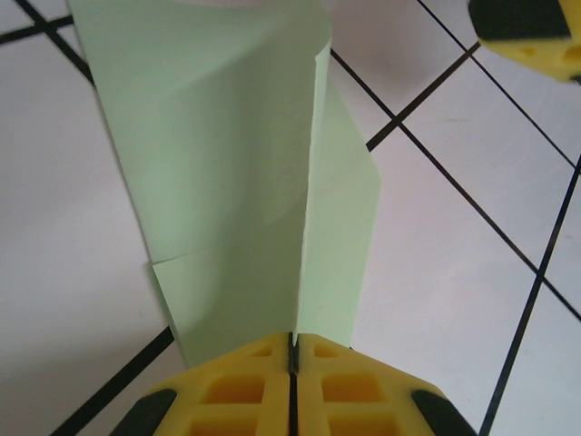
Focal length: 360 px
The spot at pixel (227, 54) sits 14.2cm from the camera.
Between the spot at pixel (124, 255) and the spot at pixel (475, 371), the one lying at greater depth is the spot at pixel (475, 371).
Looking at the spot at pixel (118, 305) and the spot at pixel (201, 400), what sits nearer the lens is the spot at pixel (201, 400).
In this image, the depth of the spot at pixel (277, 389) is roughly 6.5cm.
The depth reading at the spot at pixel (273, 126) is 13.8cm.
